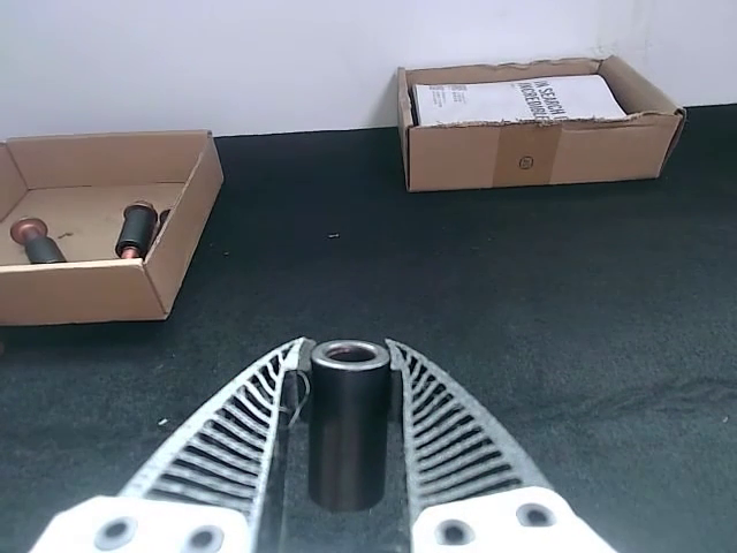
Along the camera's viewing axis, the point at (570, 220) is 356 mm out.
Along the camera's viewing axis, the point at (617, 180) is 388 mm out.
Along the camera's viewing axis, the point at (466, 313) is 296 mm out.
Along the camera's viewing axis, the point at (385, 171) is 423 mm out.
Along the camera's viewing axis, the point at (622, 61) is 427 mm out.
